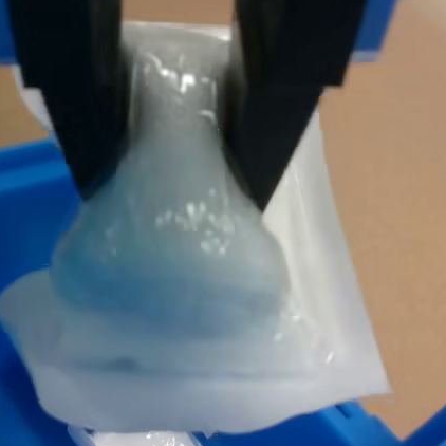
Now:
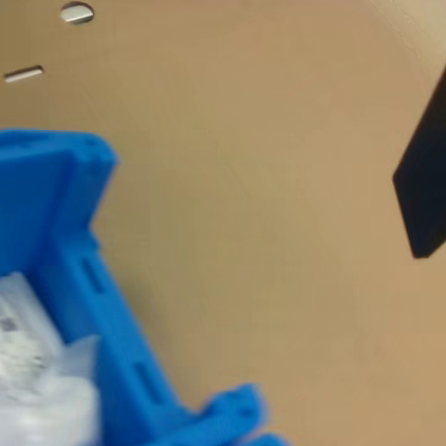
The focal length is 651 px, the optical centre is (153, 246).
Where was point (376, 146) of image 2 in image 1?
[444, 131]
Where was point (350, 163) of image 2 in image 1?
[424, 149]
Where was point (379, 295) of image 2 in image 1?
out of view
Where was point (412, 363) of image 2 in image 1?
out of view
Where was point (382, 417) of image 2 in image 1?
out of view
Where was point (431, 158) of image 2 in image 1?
on the gripper
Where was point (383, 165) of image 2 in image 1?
out of view
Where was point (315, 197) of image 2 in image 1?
[400, 186]
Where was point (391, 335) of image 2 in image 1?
out of view
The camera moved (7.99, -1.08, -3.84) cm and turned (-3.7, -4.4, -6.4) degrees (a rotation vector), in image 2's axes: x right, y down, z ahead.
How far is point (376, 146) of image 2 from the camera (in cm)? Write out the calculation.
In image 1: (444, 131)
Lens distortion: small
Corrected for the turn = (444, 131) rotated by (3.7, 4.4, 6.4) degrees = (524, 120)
Parallax in x = 524 - 376 = 148 px
Pixels from centre = 524 - 153 = 371 px
Depth = (focal length × move right - pixels from centre × move ahead) / parallax = (651 × 7.99 - 371 × (-3.84)) / 148 = (5201.49 - (-1424.64)) / 148 = 6626.13 / 148 = 44.8 cm
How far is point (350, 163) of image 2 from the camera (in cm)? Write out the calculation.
In image 1: (424, 149)
Lens distortion: small
Corrected for the turn = (424, 149) rotated by (3.7, 4.4, 6.4) degrees = (500, 137)
Parallax in x = 500 - 350 = 150 px
Pixels from centre = 500 - 153 = 347 px
Depth = (focal length × move right - pixels from centre × move ahead) / parallax = (651 × 7.99 - 347 × (-3.84)) / 150 = (5201.49 - (-1332.48)) / 150 = 6533.97 / 150 = 43.6 cm
